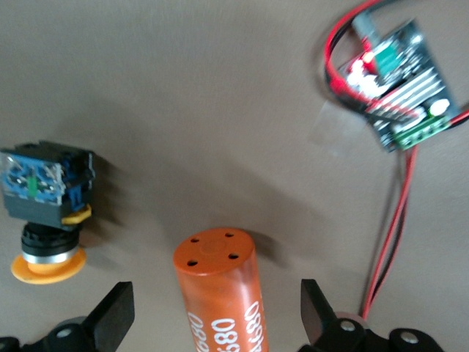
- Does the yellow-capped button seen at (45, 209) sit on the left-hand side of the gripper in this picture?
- Yep.
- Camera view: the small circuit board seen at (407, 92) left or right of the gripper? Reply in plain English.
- Relative to the end effector, the small circuit board seen at (407, 92) falls on the right.
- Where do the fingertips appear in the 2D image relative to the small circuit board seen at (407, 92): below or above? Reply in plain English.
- The fingertips appear below the small circuit board seen at (407, 92) in the 2D image.
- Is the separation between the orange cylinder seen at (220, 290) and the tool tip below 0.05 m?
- Yep.
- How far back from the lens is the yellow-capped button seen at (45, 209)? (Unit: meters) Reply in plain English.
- In camera coordinates, the yellow-capped button seen at (45, 209) has a depth of 0.154 m.
